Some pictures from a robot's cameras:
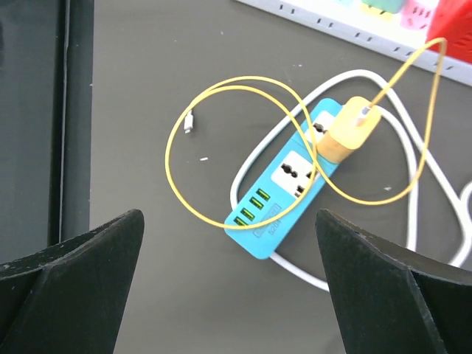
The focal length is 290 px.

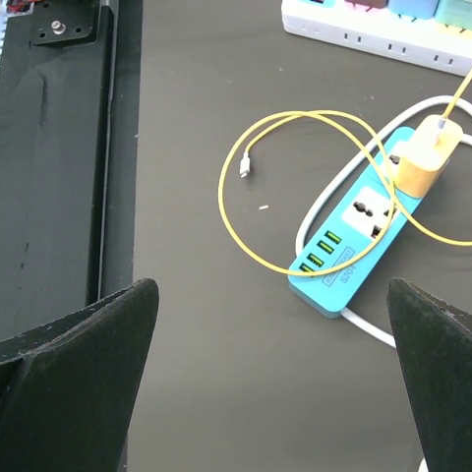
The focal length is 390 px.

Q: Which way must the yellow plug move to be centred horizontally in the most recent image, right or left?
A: left
